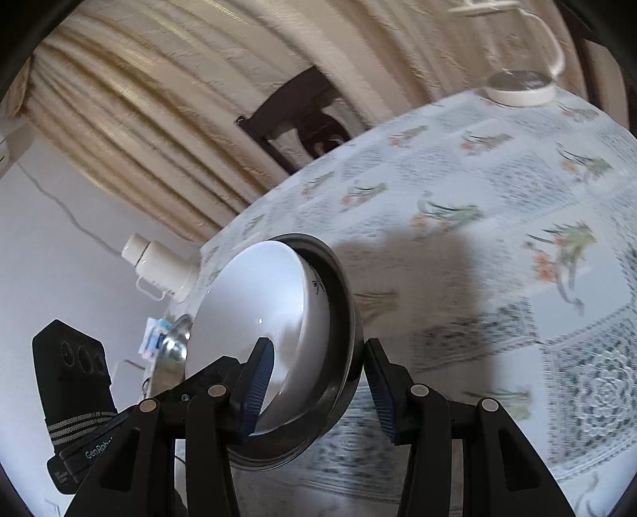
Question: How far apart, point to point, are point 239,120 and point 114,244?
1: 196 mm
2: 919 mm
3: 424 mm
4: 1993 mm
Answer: 2: 919 mm

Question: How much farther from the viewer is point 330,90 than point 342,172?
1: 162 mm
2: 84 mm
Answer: 1: 162 mm

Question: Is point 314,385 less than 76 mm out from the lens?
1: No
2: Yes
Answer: 1: No

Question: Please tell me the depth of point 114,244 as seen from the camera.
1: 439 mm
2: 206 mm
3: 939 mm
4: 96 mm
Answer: 3: 939 mm

